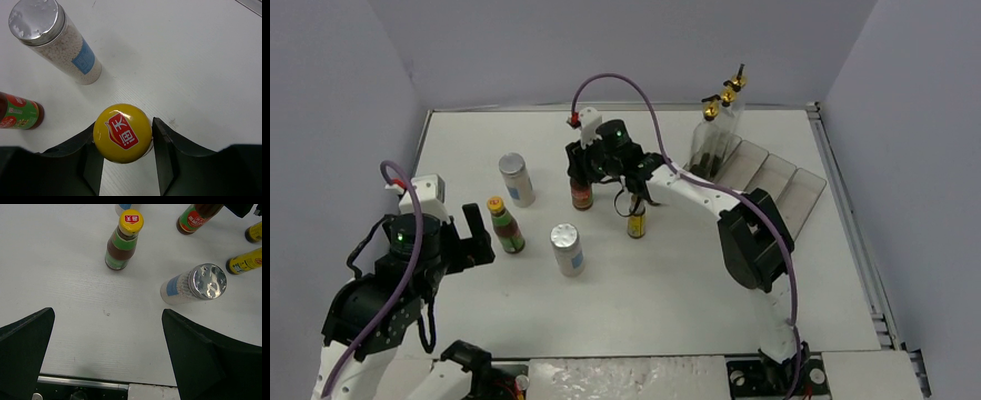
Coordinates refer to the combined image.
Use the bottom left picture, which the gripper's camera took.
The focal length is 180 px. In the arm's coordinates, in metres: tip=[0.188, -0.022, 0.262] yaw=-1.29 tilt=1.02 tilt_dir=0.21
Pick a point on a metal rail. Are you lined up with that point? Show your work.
Metal rail: pixel (84, 382)
Going straight down, the gripper lands at: (99, 314)
Error right in the picture: about -0.031 m
Error up in the picture: about -0.143 m
Picture right, in the arm's axes = (cos(yaw), sin(yaw)) = (cos(-1.29), sin(-1.29)) = (0.277, -0.961)
Picture up, in the arm's axes = (-sin(yaw), cos(yaw)) = (0.961, 0.277)
Move = error right * picture right + error up * picture up = -0.031 * (0.277, -0.961) + (-0.143) * (0.961, 0.277) = (-0.146, -0.010) m
Target = tip + move = (0.188, -0.022) + (-0.146, -0.010) = (0.042, -0.032) m
Distance to move = sqrt((-0.146)^2 + (-0.010)^2) = 0.146 m
Lined up (within 0.02 m)? 0.146 >= 0.02, so no
